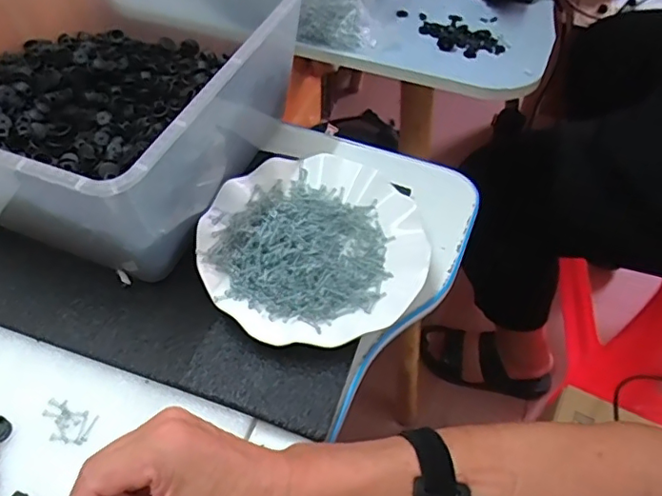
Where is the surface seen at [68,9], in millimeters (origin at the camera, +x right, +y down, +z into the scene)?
(-285, -259, 594)

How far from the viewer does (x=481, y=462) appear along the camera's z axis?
34.6cm

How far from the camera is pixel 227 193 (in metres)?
0.480

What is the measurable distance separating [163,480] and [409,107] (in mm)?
521

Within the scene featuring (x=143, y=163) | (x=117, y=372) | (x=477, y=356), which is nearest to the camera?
(x=143, y=163)

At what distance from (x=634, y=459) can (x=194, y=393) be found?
0.942 feet

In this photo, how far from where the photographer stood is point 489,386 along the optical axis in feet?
3.553

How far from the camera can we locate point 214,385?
39.9cm

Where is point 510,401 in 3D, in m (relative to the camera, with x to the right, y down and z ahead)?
(0.345, 0.296, 1.082)

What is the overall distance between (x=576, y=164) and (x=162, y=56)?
0.489 m

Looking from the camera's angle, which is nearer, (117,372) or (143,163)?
(143,163)

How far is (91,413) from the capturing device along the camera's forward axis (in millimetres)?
391

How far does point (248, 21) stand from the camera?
0.588m

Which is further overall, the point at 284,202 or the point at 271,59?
the point at 271,59

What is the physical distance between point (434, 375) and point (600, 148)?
23.33 inches

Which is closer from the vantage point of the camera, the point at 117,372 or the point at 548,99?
the point at 117,372

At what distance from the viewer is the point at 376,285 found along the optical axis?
1.445ft

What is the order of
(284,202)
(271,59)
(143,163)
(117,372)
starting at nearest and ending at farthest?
(143,163)
(117,372)
(284,202)
(271,59)

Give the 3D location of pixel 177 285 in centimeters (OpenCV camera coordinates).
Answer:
(-12.6, 3.0, 45.1)

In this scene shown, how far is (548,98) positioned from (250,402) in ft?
3.262

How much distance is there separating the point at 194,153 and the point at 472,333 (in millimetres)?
830

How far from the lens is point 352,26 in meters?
0.557

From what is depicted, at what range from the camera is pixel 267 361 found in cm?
41.1
